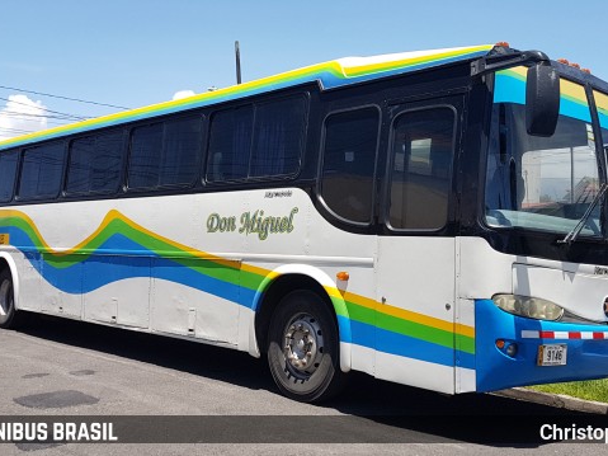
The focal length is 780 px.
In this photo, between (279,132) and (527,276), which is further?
(279,132)

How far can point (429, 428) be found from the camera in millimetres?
6879

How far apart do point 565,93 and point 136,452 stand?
15.4 ft

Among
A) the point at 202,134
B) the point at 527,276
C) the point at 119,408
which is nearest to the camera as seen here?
the point at 527,276

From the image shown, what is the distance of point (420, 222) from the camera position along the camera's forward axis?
6.74 m

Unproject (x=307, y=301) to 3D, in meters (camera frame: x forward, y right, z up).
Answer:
(7.87, 0.04, -0.74)

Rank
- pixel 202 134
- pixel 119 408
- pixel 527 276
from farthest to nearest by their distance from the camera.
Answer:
pixel 202 134
pixel 119 408
pixel 527 276

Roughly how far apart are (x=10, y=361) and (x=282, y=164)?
4.83 meters

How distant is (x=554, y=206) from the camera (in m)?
6.48

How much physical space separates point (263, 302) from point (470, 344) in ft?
9.19

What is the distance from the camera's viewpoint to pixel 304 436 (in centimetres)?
646

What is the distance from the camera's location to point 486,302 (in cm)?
611

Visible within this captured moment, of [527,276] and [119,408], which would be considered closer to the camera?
[527,276]

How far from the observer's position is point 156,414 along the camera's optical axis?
727 cm

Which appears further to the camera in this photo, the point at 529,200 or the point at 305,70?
the point at 305,70

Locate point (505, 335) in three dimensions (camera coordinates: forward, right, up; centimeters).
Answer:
(600, 157, -84)

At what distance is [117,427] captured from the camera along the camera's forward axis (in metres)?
6.78

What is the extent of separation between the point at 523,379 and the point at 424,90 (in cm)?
262

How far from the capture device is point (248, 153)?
348 inches

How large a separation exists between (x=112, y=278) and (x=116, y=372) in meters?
1.75

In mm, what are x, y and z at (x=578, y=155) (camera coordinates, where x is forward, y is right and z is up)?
(6764, 2405, 635)

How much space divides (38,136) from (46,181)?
3.20 ft

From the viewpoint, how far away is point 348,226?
7443 millimetres
